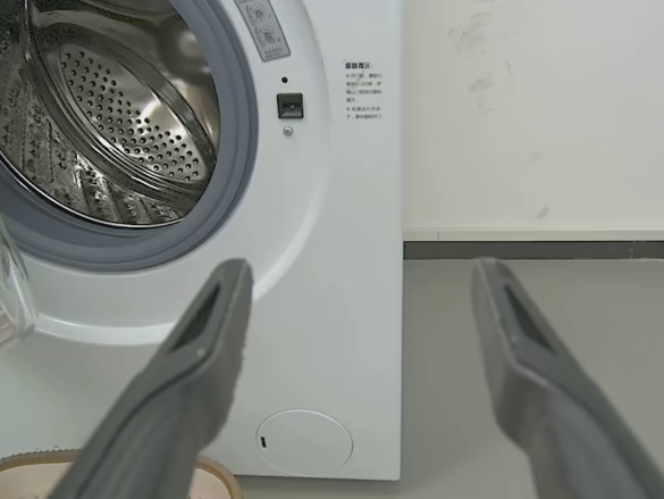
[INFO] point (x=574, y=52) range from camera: 97 cm
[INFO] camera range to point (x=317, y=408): 63 cm
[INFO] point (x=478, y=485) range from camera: 70 cm
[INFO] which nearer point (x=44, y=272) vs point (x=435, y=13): Point (x=44, y=272)
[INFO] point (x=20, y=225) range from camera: 58 cm
